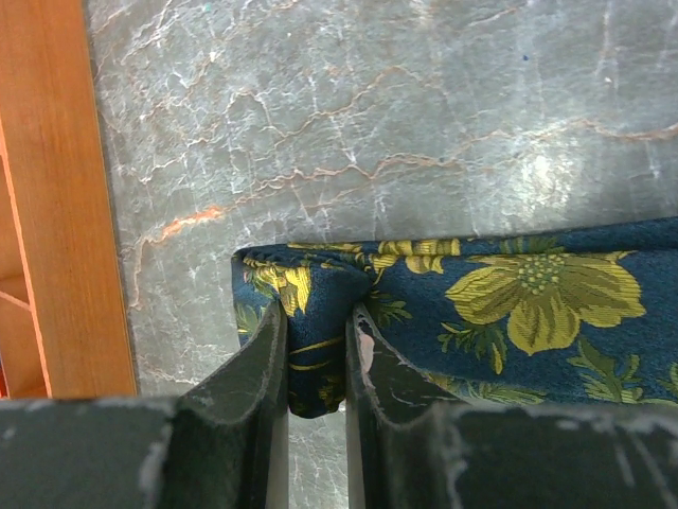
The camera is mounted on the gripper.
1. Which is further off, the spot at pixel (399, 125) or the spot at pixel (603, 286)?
spot at pixel (399, 125)
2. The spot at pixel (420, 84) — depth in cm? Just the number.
13
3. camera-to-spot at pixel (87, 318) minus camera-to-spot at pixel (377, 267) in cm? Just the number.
12
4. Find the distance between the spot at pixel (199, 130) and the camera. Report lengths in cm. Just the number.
20
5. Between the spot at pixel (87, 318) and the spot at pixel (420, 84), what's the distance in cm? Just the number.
23
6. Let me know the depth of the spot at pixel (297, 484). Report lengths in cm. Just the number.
20
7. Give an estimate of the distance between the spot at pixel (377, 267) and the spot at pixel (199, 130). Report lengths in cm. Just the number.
11
